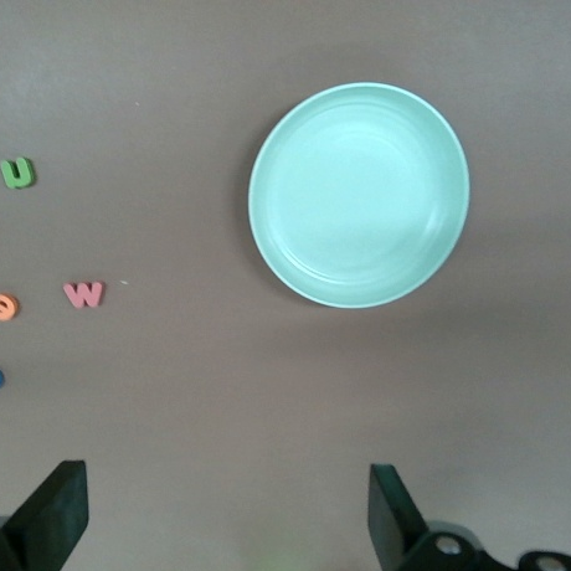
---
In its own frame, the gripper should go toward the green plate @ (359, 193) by 103 mm to the right and 124 mm up.
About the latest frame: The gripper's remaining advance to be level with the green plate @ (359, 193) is 300 mm.
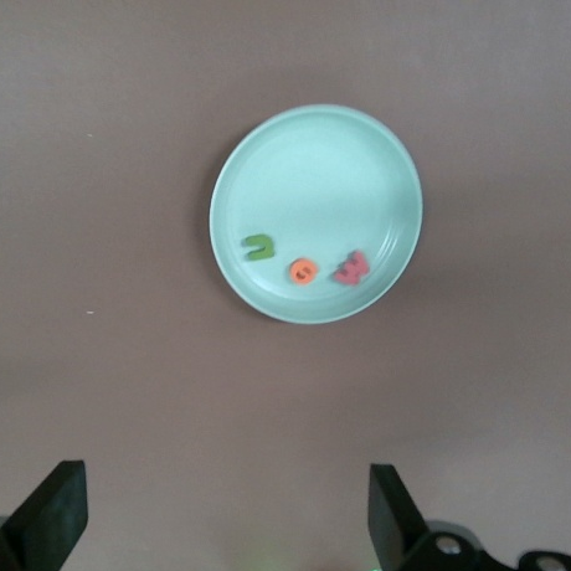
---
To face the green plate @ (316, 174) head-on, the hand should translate 62 mm to the right and 142 mm up.
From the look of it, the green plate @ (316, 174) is 446 mm from the camera.
